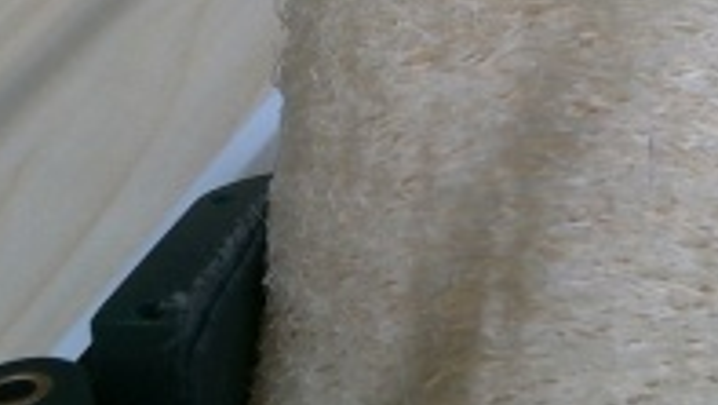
<question>How far does the spot at pixel 260,27 lie from the point of view of this shot?</question>
<answer>Roughly 18.8 cm.</answer>
<question>Which sits closer to the camera, the spot at pixel 12,392 or the spot at pixel 41,246, in this frame?</question>
<answer>The spot at pixel 12,392.</answer>
<question>Tell me how far into the scene the spot at pixel 344,180 sits, measured from the camera.</question>
<answer>Roughly 6.3 cm.</answer>
<question>Could you estimate how much farther the spot at pixel 96,301 is from the camera than the spot at pixel 512,85?</question>
<answer>Roughly 10.2 cm.</answer>
